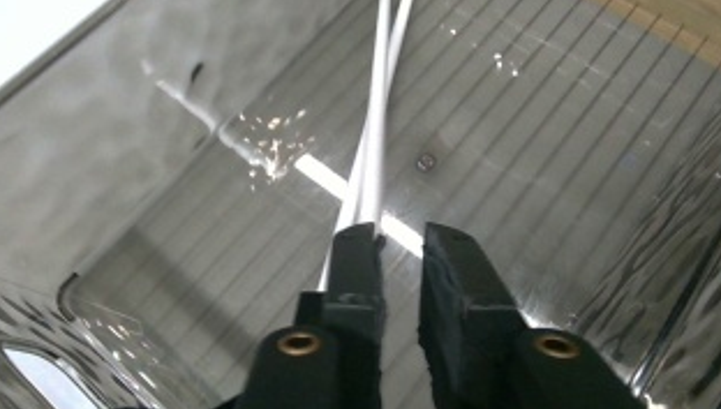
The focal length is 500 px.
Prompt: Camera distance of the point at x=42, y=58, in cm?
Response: Estimated at 12.8cm.

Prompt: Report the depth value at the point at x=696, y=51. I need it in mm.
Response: About 208mm from the camera.

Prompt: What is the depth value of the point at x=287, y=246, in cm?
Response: The depth is 18.4cm.

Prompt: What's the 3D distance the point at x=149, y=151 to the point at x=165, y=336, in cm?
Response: About 6.6cm, straight-line.

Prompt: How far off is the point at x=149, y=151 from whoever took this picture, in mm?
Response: About 177mm from the camera.

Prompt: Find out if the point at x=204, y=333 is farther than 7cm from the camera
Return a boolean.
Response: True

